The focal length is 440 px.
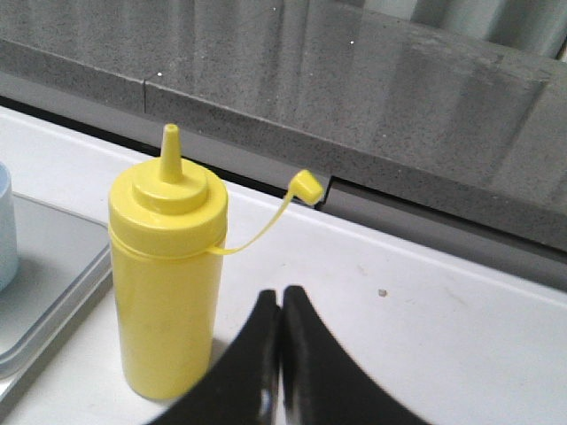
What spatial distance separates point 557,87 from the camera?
73.6 cm

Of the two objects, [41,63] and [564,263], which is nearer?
[564,263]

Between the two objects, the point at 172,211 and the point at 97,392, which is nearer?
the point at 172,211

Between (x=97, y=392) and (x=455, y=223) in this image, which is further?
(x=455, y=223)

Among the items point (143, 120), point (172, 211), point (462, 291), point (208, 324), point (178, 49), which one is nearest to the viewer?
point (172, 211)

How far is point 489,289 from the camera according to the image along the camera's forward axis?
45.3 centimetres

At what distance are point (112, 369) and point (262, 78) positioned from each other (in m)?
0.372

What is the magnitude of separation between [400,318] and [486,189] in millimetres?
151

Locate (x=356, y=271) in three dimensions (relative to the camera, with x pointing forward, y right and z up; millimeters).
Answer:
(440, 76, -70)

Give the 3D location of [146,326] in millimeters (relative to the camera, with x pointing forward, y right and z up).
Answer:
(252, -77, -71)

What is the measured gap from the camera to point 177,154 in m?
0.216

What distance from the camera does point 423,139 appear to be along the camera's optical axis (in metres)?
0.489

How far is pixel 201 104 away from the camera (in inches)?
18.55

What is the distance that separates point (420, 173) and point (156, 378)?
0.993ft

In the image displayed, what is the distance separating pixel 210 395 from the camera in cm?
6.8

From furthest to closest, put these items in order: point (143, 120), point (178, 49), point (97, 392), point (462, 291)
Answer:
point (178, 49) → point (143, 120) → point (462, 291) → point (97, 392)

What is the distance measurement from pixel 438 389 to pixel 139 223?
278mm

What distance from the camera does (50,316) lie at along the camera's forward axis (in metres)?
0.303

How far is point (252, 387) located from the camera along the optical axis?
0.071 meters

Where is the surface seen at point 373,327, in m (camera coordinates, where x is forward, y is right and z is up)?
(0.391, 0.082, -0.111)

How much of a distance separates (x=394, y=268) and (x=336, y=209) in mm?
99

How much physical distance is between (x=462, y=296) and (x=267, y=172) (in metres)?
0.246

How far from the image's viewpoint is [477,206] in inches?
17.19
